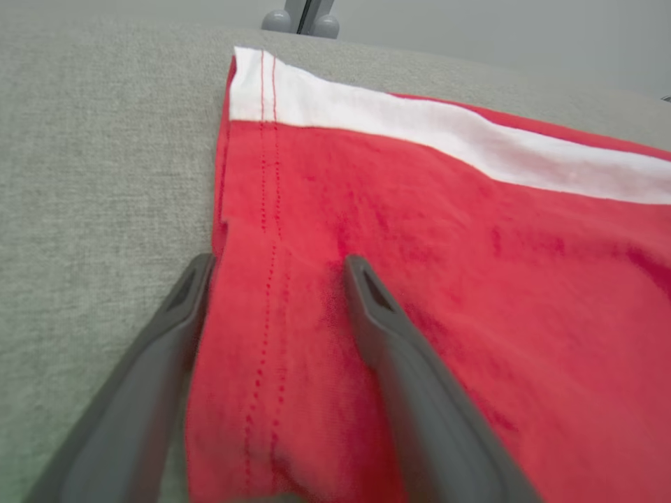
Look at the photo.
Need the farther of the surface at (582, 64) and the surface at (22, 49) from the camera.
A) the surface at (22, 49) B) the surface at (582, 64)
B
Tell me the distance between the surface at (24, 269) and the surface at (22, 49).
A) 556 mm B) 186 mm C) 321 mm D) 107 mm
D
checking depth order, the surface at (154, 119) or the surface at (24, 269) nearer the camera?
A) the surface at (24, 269) B) the surface at (154, 119)
A
Between the surface at (99, 36) and the surface at (573, 57), how much farther out is the latter?
A) 929 mm B) 532 mm C) 1621 mm
B
Please tell me the depth of the surface at (421, 406) as seen from the camera.
A) 298 mm B) 65 mm C) 637 mm D) 140 mm
B
What is the direct line distance between the surface at (582, 64) and the surface at (573, 57)?
A) 69 mm B) 35 mm
B
